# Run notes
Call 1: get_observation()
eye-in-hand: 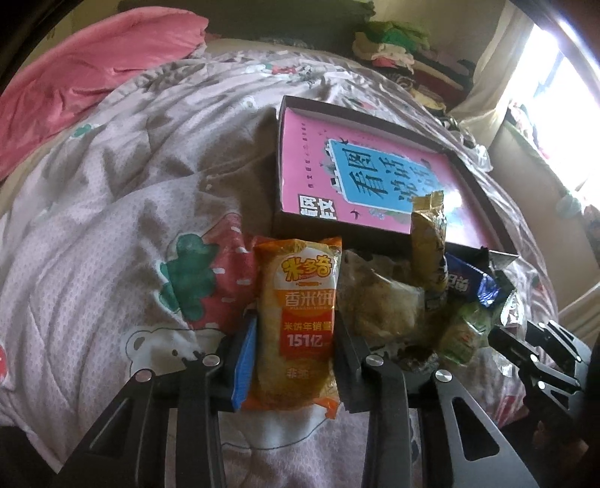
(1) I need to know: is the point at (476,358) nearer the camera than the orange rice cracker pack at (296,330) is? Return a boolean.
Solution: False
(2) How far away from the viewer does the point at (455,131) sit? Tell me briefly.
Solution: 104.6 cm.
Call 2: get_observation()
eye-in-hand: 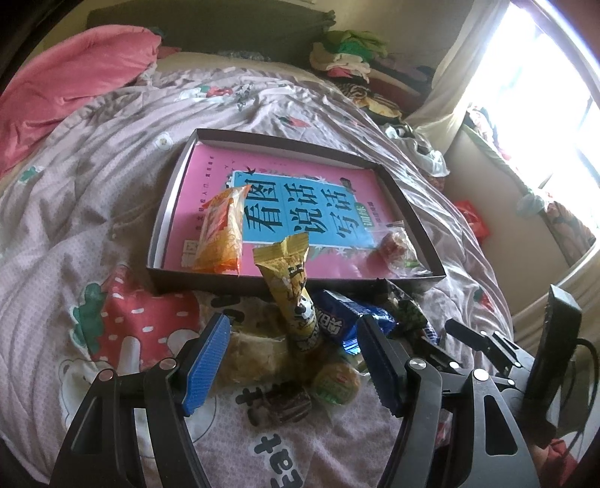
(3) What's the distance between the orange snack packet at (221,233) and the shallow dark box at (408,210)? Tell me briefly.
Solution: approx 26.6 cm
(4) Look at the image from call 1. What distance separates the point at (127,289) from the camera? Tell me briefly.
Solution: Estimated at 11.4 cm.
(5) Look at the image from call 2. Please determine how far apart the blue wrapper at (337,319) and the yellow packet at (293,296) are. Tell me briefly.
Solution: They're about 4.1 cm apart.
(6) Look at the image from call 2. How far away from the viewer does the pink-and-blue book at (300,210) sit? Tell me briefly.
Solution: Maybe 26.2 cm.
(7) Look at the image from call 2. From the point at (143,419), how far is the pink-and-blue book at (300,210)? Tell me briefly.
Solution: roughly 25.2 cm
